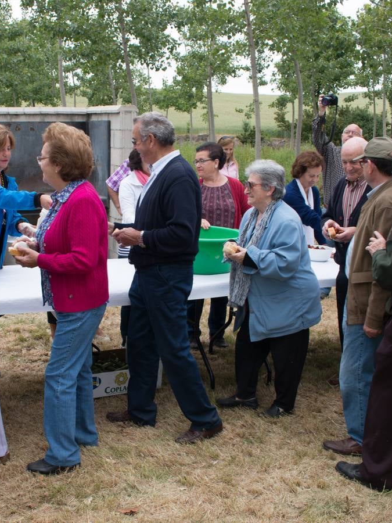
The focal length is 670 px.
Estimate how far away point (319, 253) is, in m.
5.45
